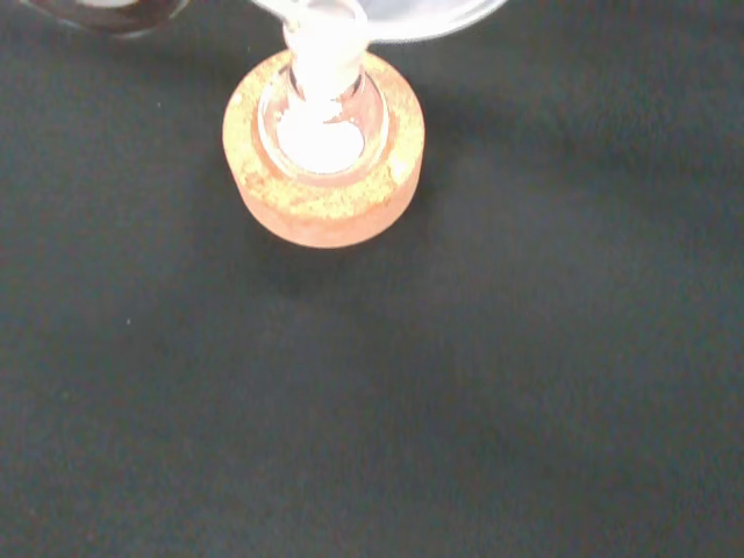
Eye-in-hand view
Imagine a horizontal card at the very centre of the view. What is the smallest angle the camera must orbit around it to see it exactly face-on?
19 degrees
